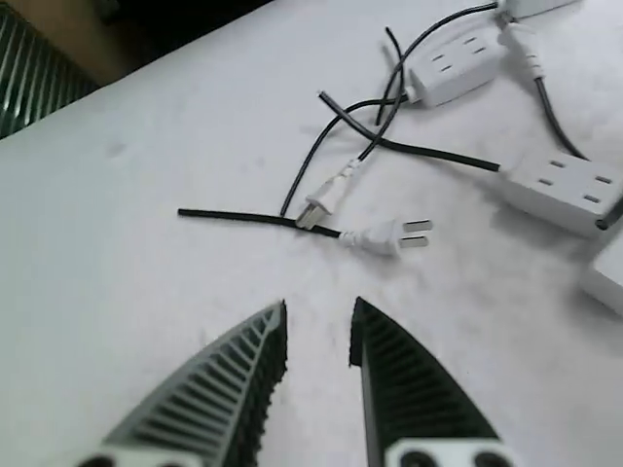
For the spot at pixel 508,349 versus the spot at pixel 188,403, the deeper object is the spot at pixel 508,349.
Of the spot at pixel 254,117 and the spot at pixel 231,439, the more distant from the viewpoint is the spot at pixel 254,117.
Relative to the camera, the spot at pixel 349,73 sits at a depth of 0.30 m.
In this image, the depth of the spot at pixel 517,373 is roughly 0.19 m.
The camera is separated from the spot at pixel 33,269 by 0.31 m.
